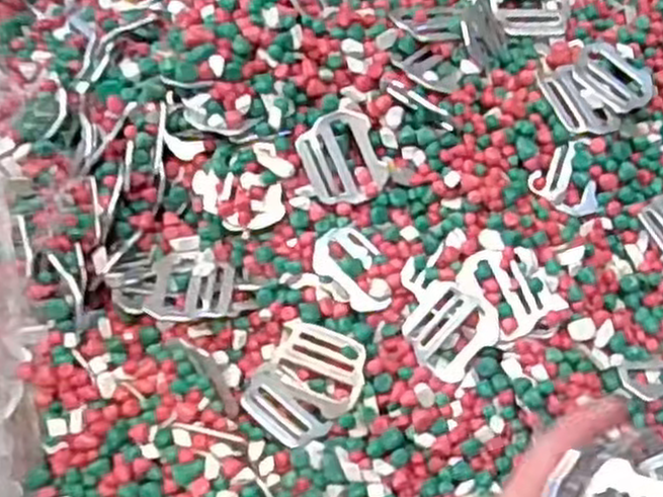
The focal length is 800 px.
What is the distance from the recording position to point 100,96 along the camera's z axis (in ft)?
1.768

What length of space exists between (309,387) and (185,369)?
7.3 cm

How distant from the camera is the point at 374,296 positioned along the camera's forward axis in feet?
1.628

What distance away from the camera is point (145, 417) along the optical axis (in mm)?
479

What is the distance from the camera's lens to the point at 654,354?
0.468m

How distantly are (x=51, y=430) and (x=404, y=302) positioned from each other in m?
0.209

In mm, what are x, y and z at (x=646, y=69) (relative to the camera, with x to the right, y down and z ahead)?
(223, -128, 535)

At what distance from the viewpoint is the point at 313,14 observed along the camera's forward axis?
1.700 ft

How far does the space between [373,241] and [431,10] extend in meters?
0.166

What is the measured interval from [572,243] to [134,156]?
277mm

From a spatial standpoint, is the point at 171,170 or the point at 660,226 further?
the point at 171,170

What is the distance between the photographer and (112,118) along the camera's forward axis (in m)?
0.538

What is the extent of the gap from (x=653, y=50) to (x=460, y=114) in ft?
0.555

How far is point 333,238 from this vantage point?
0.507 m

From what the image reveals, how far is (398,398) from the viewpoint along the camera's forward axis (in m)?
0.479

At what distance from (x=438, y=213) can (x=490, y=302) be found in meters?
0.067

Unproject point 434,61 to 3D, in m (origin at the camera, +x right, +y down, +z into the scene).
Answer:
(0.068, -0.122, 0.511)

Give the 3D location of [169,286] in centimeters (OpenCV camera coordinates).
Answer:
(-9.6, 2.3, 51.4)

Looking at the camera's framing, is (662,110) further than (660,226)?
Yes

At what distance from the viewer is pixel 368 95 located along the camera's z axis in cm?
50.8
